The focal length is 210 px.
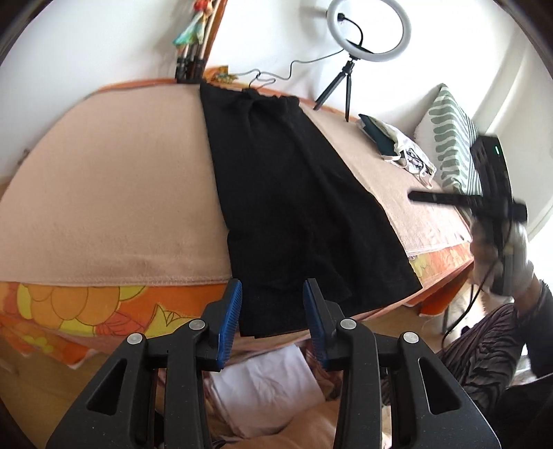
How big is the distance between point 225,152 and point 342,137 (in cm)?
34.2

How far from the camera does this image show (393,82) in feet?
1.985

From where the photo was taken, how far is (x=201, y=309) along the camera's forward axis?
0.149 meters

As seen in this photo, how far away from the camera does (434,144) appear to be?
0.720m

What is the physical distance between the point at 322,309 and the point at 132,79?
769 mm

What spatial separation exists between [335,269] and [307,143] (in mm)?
245

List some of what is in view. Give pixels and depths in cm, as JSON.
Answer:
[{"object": "beige blanket", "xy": [103, 193], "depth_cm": 17.9}]

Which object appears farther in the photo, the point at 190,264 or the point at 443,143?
the point at 443,143

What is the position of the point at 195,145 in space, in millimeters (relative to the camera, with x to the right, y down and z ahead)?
(-110, -119, 272)

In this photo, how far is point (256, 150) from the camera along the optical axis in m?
0.291

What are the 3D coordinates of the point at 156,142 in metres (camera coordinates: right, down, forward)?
(-0.168, -0.125, 0.255)

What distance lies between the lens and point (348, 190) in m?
0.298

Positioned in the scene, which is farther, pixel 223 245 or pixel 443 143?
pixel 443 143

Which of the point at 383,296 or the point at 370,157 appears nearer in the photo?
the point at 383,296

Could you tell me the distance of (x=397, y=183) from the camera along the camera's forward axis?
0.426 metres

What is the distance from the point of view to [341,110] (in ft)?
2.329

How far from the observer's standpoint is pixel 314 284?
0.352 feet

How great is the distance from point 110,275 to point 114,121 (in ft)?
1.002
